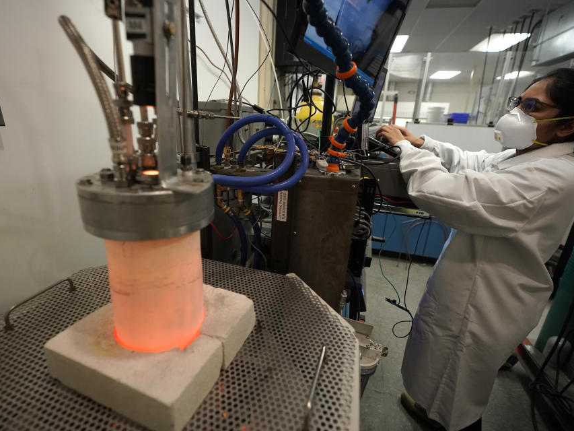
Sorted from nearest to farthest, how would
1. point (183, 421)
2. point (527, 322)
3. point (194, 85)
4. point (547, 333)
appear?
point (183, 421), point (194, 85), point (527, 322), point (547, 333)

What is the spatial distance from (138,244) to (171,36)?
276 millimetres

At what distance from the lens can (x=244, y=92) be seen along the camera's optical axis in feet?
7.62

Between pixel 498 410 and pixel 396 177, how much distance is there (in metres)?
1.30

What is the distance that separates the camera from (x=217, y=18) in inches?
67.8

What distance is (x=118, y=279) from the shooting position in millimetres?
380

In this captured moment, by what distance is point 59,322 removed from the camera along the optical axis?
518mm

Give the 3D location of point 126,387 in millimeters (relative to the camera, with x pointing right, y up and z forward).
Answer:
(-211, -225, 342)

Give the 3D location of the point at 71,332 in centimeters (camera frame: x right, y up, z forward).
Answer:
(-35, -19, 42)

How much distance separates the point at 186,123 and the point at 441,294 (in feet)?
3.51

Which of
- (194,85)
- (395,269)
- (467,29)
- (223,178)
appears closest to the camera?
(223,178)

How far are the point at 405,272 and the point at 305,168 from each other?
233 centimetres

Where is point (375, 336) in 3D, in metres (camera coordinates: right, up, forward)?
(0.57, -0.79, 1.78)

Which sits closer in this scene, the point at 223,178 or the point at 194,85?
the point at 223,178

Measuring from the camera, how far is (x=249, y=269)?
0.75 meters

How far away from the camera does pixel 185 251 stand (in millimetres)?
390

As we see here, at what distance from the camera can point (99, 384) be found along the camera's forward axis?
36 centimetres

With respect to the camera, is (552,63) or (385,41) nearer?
(385,41)

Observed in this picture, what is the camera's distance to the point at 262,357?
1.54 feet

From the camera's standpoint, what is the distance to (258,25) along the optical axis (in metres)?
2.34

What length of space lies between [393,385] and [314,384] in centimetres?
135

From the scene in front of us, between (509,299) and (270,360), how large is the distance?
37.3 inches

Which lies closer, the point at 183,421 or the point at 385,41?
the point at 183,421
